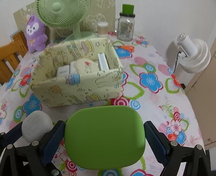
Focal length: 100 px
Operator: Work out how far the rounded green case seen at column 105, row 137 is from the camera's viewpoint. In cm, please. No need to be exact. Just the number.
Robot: 9
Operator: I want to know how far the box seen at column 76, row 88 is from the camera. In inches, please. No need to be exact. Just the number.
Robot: 8
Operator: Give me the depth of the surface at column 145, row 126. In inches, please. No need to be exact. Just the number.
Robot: 4
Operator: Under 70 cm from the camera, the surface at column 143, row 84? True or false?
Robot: true
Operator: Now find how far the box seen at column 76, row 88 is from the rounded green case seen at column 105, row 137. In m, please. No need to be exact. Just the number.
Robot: 0.12
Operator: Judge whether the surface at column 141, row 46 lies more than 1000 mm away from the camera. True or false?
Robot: false
